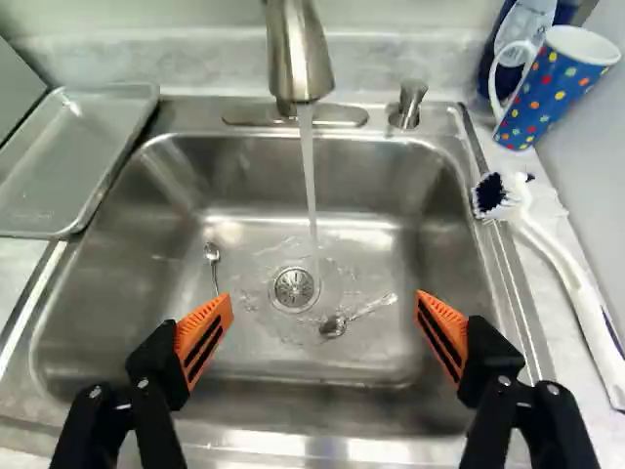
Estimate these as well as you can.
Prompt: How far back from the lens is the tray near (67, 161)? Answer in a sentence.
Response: The camera is separated from the tray near (67, 161) by 38.2 centimetres.

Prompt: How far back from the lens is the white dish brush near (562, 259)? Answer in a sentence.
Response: The camera is separated from the white dish brush near (562, 259) by 27.6 centimetres.

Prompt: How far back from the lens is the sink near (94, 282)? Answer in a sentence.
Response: The camera is separated from the sink near (94, 282) by 32.8 centimetres.

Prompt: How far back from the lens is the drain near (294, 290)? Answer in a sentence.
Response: The camera is separated from the drain near (294, 290) by 50.9 centimetres.

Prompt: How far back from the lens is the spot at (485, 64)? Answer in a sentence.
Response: The camera is separated from the spot at (485, 64) by 37.2 centimetres.

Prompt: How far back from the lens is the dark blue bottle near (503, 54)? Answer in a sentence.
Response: The camera is separated from the dark blue bottle near (503, 54) by 33.6 centimetres.

